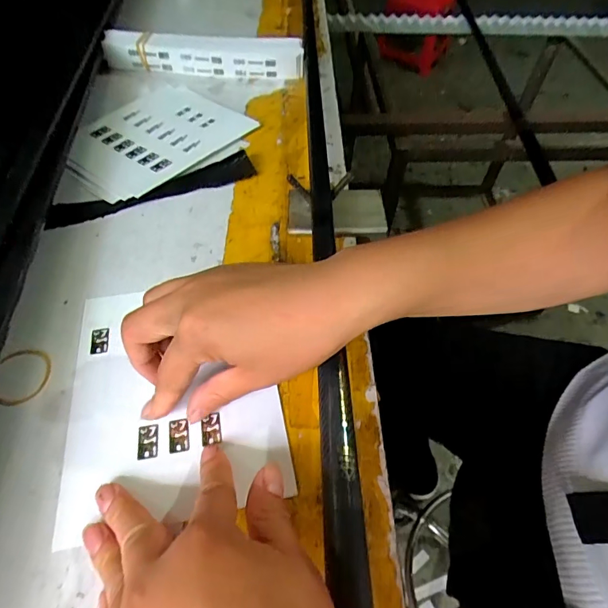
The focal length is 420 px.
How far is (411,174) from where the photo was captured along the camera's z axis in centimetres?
136.2

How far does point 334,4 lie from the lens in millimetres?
1886

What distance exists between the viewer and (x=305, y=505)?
22.8 cm

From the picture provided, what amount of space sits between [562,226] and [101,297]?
0.313m

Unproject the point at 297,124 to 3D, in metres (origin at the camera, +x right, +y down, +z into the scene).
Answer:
(-0.007, -0.194, 0.449)

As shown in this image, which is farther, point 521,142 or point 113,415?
point 521,142

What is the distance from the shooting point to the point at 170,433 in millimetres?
252

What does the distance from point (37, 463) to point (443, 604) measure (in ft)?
2.768

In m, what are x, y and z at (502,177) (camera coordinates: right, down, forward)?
(0.664, -0.423, 1.391)

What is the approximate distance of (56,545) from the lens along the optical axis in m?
0.215

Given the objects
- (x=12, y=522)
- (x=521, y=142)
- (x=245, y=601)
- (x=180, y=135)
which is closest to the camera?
(x=245, y=601)

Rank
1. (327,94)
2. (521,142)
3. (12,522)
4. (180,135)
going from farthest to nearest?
(521,142) → (327,94) → (180,135) → (12,522)

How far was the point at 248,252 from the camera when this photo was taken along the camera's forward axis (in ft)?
1.124

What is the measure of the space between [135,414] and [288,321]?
0.405ft

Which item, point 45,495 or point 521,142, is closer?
point 45,495

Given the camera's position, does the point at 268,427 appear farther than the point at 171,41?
No

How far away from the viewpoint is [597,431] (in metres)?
0.328

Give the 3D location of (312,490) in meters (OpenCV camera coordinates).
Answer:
(0.005, 0.104, 0.233)

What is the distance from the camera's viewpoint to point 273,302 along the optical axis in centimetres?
20.7

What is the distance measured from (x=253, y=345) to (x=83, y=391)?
0.443ft

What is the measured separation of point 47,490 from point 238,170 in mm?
292

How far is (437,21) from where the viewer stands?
38.70 inches

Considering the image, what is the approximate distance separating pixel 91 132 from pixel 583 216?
1.468ft
